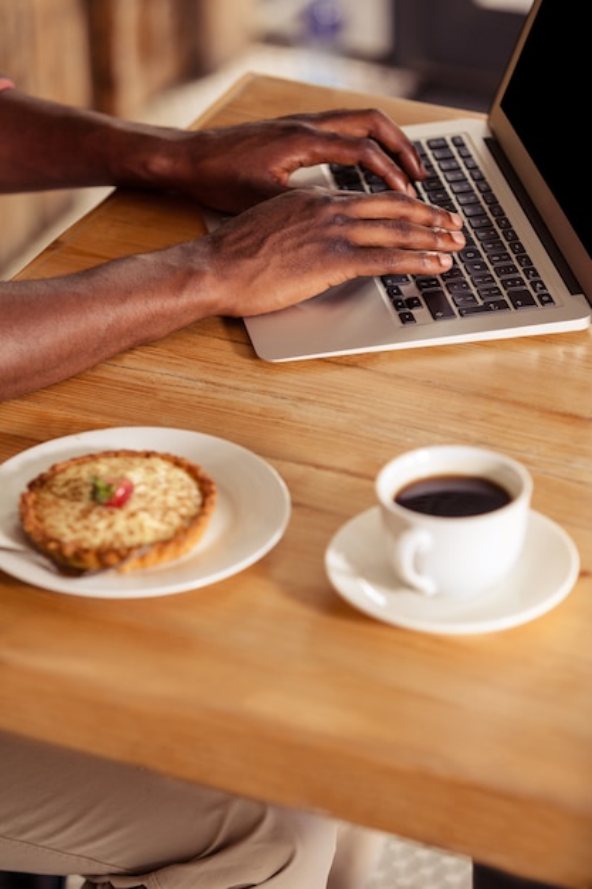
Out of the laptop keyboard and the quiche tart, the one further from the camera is the laptop keyboard.
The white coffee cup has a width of 3 inches.
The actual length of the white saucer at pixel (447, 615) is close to 6 inches.
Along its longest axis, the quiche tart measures 5 inches.
